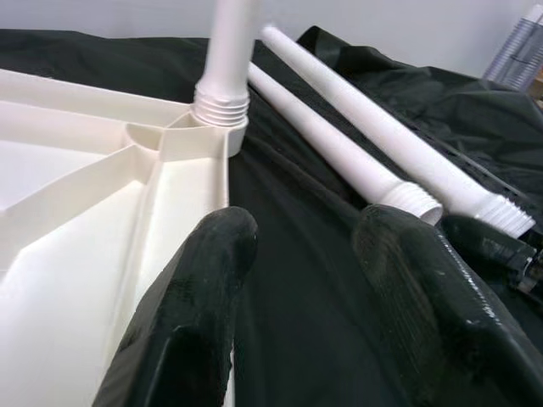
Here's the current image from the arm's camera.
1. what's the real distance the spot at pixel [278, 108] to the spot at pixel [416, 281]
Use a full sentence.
From the spot at pixel [278, 108] to the spot at pixel [416, 281] it is 40.4 centimetres.
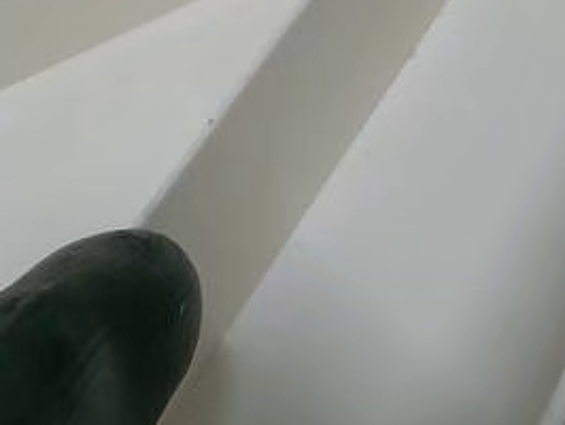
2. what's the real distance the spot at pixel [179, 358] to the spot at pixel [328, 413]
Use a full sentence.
From the spot at pixel [179, 358] to the spot at pixel [328, 413] it is 4.5 centimetres.
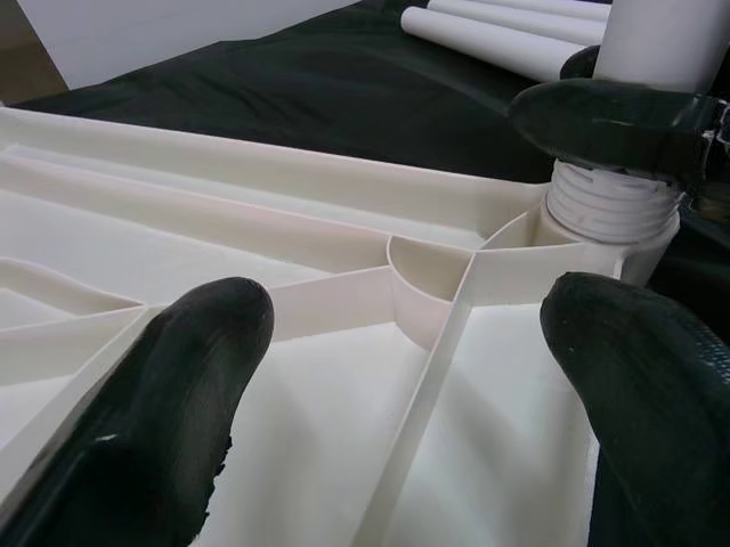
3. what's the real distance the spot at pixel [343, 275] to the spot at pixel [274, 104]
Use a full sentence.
From the spot at pixel [343, 275] to the spot at pixel [274, 104] it is 25.6 centimetres.
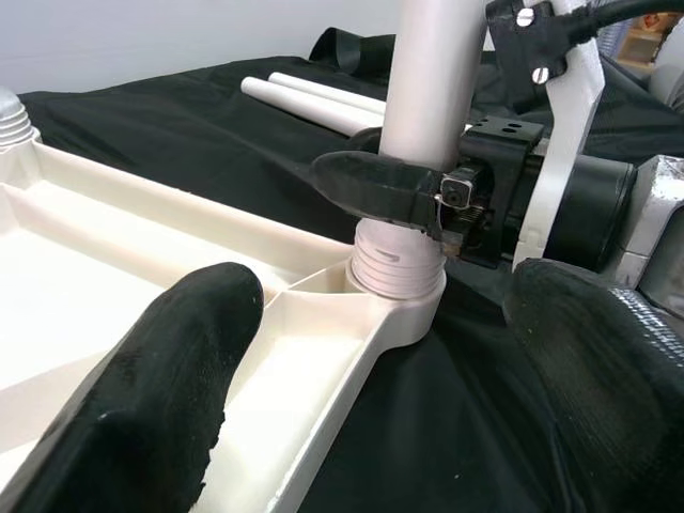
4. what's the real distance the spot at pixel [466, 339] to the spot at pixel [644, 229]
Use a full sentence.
From the spot at pixel [466, 339] to the spot at pixel [644, 229] it is 15.0 centimetres.
